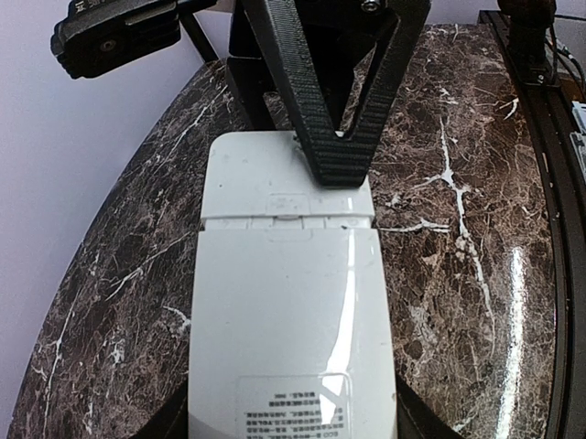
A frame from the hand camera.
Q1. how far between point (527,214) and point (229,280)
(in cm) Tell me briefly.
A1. ~30.7 cm

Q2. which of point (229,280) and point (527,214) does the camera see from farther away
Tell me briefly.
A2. Point (527,214), by depth.

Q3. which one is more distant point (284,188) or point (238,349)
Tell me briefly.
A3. Looks like point (284,188).

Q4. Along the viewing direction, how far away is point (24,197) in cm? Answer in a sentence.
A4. It's 42.6 cm away.

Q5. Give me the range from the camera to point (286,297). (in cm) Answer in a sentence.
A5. The depth is 8.1 cm.

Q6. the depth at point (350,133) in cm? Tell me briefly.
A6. 9.3 cm from the camera.

